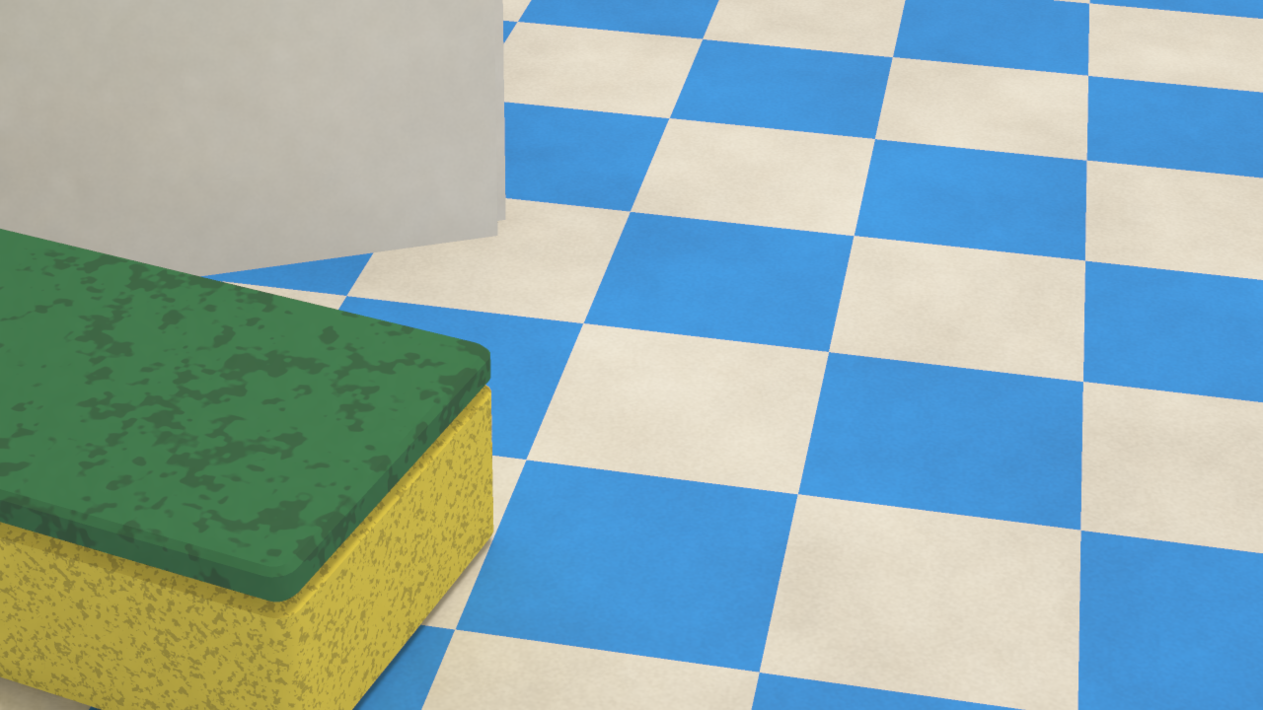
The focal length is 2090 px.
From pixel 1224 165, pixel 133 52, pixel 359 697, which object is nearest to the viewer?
pixel 359 697

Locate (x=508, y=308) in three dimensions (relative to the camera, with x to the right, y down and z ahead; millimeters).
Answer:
(-24, -9, 413)

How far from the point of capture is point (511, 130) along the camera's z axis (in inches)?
18.95

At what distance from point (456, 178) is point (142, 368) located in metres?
0.12

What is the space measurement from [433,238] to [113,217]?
0.07m

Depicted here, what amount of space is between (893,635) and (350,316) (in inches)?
3.94

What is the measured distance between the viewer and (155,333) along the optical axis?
33.0 centimetres

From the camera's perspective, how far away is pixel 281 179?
416 mm

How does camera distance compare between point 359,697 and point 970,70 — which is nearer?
point 359,697

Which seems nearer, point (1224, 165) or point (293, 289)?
point (293, 289)

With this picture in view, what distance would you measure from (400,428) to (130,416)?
4.0cm

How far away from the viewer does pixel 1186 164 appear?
474 millimetres

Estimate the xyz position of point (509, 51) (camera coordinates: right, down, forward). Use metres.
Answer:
(-0.030, -0.075, 0.520)

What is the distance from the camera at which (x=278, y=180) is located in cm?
41.6

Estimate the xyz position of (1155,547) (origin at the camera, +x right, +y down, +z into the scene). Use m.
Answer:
(0.088, 0.032, 0.349)

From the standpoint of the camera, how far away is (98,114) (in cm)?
39.7

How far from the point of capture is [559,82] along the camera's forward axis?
0.51 metres

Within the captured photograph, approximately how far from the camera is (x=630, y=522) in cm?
35.3

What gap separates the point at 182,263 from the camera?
0.42 metres

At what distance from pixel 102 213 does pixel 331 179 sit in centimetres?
4.5

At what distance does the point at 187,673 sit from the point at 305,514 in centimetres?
2.9

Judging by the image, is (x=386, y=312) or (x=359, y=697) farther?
(x=386, y=312)

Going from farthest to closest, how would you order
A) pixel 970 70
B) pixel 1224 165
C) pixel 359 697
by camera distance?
pixel 970 70
pixel 1224 165
pixel 359 697
